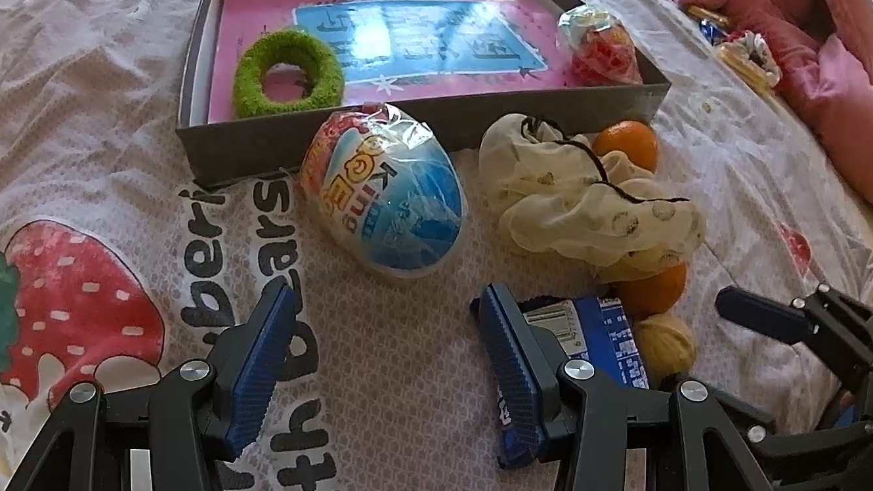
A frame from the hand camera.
Query: Let's figure out how wide the wrapped egg seen at column 385, row 188 is. Reply in plain English.
Result: A grasp on the wrapped egg seen at column 385, row 188 requires a jaw opening of about 6.3 centimeters.
Query: Not the pixel distance, the real one: how far is the tray seen at column 469, row 121 from the bed seen at column 90, row 102? Reply in plain English.
Result: From the tray seen at column 469, row 121 to the bed seen at column 90, row 102 it is 23.6 centimeters.
Query: What depth would a depth sensor at the camera report for the bed seen at column 90, row 102? Reply in plain English.
Result: From the viewpoint of this photo, the bed seen at column 90, row 102 is 20.6 centimeters away.
Query: depth from camera for the wrapped egg seen at column 385, row 188
Reply in plain English.
Result: From the viewpoint of this photo, the wrapped egg seen at column 385, row 188 is 12.6 centimeters away.
Query: So how far away from us is the tray seen at column 469, row 121 in this picture? Reply in plain English.
Result: The range from the camera to the tray seen at column 469, row 121 is 19.8 centimeters.
